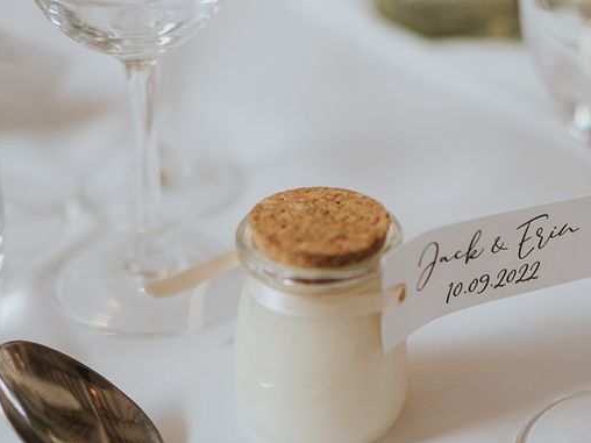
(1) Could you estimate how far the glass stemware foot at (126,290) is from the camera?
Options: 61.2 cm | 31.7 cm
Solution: 61.2 cm
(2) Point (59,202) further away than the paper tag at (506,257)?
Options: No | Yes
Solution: Yes
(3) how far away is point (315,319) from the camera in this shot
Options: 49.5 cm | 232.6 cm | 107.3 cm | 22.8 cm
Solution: 49.5 cm
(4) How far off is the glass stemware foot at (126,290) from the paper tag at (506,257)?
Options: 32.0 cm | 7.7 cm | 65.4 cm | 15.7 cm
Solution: 15.7 cm
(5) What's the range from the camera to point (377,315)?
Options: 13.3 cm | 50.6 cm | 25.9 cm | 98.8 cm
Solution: 50.6 cm
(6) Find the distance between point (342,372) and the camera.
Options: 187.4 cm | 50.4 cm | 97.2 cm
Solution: 50.4 cm
